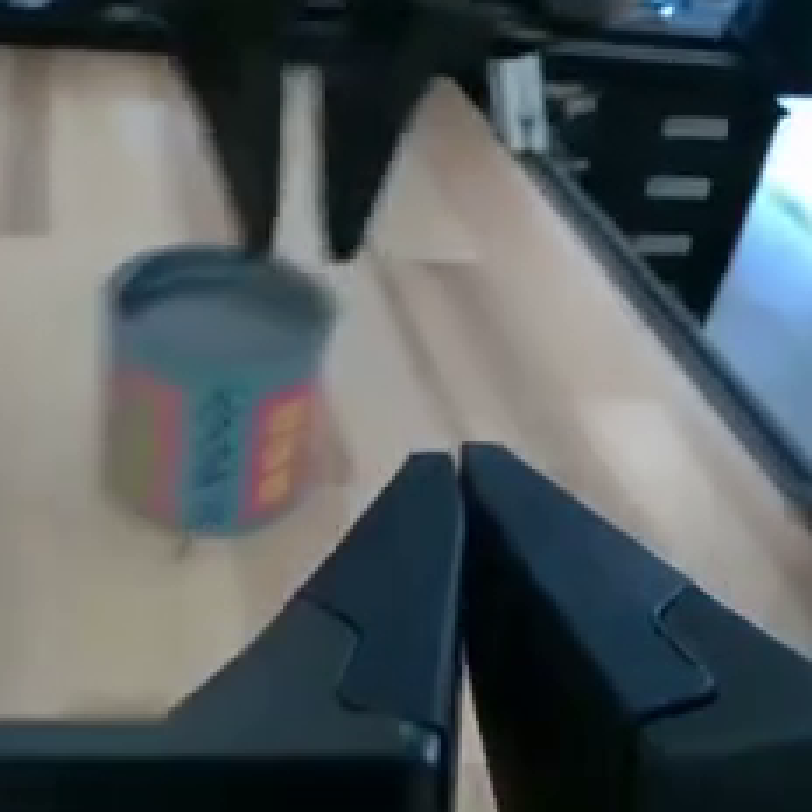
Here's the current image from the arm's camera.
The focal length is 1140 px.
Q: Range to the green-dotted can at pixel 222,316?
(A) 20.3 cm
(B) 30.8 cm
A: B
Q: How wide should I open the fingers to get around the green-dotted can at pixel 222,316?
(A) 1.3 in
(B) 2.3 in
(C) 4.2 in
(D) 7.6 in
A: B
